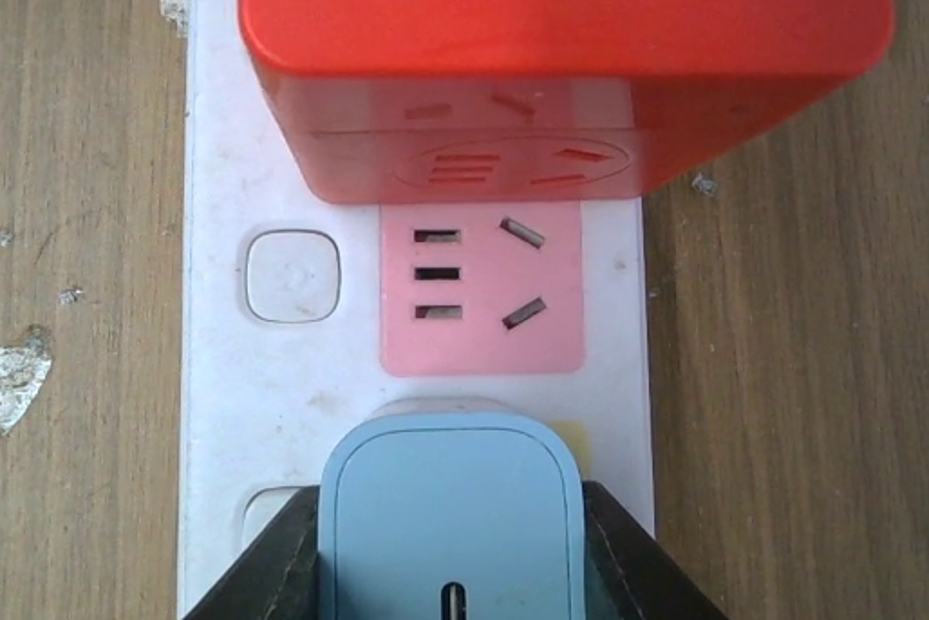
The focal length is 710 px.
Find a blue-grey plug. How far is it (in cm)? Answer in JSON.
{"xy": [449, 568], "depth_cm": 7.2}
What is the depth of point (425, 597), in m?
0.07
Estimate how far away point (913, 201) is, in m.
0.16
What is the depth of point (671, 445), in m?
0.15
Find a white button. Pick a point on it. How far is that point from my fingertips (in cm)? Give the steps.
Where the fingertips would meet: pixel (451, 524), depth ≈ 9.6 cm
White button: pixel (295, 279), depth ≈ 11.5 cm
Forward = object depth − fingertip depth = 11.5 − 9.6 = 1.9 cm
Right of the fingertips ≈ -2.5 cm
Down from the fingertips ≈ -3.3 cm
Straight-line distance = √(forward² + right² + down²) = √(1.9² + (-2.5)² + (-3.3)²) = 4.6 cm
